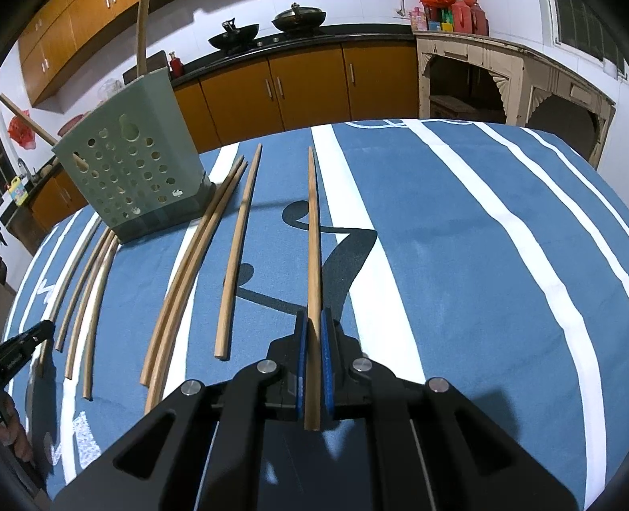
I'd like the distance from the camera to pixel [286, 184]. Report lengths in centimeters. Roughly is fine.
Looks like 23 centimeters.
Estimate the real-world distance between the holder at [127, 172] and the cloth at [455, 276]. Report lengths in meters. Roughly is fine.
Just about 0.27 meters.
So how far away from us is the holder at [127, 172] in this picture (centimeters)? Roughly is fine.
The depth is 16 centimeters.
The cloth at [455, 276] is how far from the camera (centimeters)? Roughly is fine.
Close to 14 centimeters.
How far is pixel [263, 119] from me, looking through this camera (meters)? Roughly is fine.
That's 1.19 meters.
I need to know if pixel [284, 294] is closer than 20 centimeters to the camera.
yes
